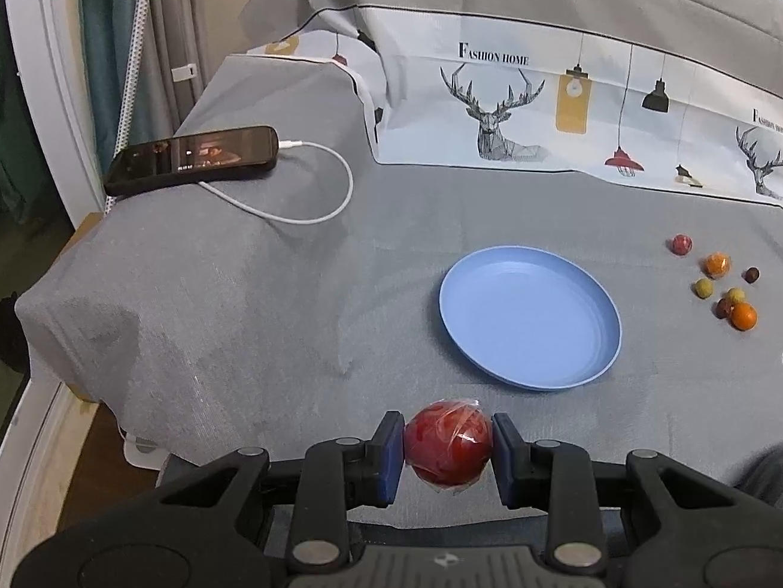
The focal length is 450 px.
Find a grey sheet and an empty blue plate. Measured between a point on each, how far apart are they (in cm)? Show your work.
Grey sheet: at (284, 305), depth ~ 33.6 cm
Empty blue plate: at (530, 329), depth ~ 46.5 cm
Difference across the image ~ 21.8 cm
Depth difference = 46.5 - 33.6 = 12.9 cm
Straight-line distance = sqrt(difference across the image**2 + depth difference**2) = sqrt(21.8**2 + 12.9**2) = 25.3 cm
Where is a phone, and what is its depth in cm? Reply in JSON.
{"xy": [194, 158], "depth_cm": 32.4}
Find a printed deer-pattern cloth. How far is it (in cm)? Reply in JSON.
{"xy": [583, 113], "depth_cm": 73.7}
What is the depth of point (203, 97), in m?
0.45
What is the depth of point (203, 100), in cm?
45.1
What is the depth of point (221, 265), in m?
0.29
